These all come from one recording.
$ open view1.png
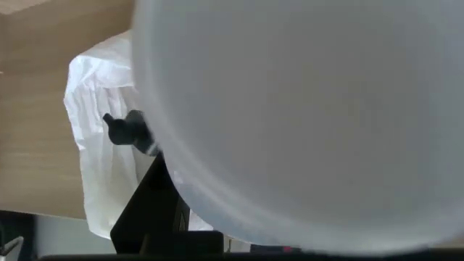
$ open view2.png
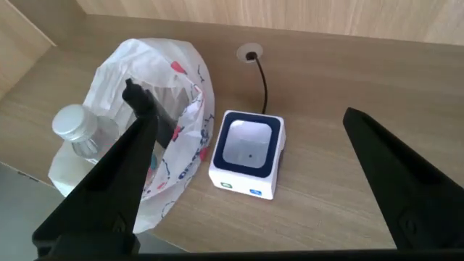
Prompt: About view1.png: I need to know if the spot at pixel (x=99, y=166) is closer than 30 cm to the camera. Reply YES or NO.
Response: NO

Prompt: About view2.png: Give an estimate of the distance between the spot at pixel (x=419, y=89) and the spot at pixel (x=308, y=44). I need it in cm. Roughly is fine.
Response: 21 cm

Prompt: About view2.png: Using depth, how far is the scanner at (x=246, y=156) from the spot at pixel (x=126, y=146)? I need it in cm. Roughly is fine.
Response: 24 cm

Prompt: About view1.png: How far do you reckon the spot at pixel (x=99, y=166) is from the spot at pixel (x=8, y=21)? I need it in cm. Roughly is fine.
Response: 46 cm

